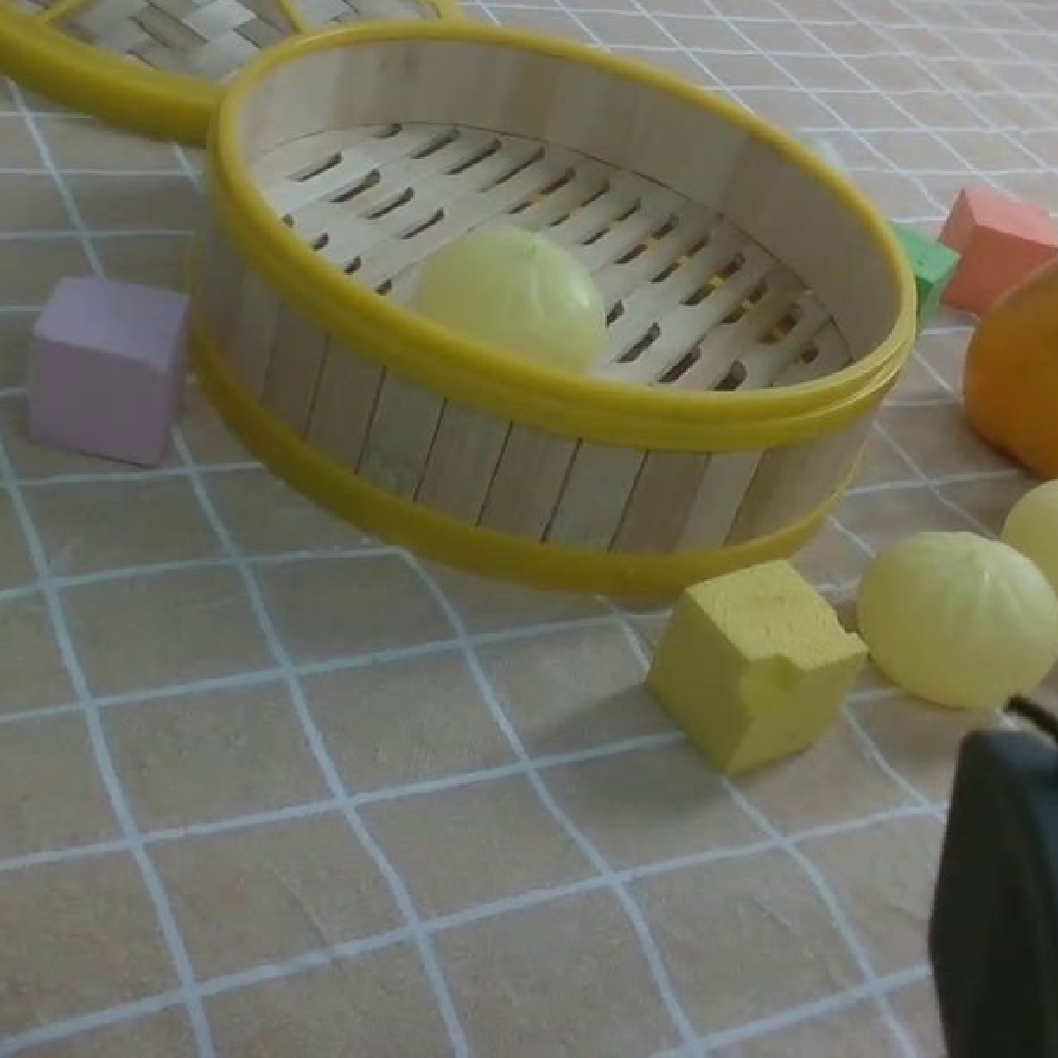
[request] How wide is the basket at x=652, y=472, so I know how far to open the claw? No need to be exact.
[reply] 19 cm
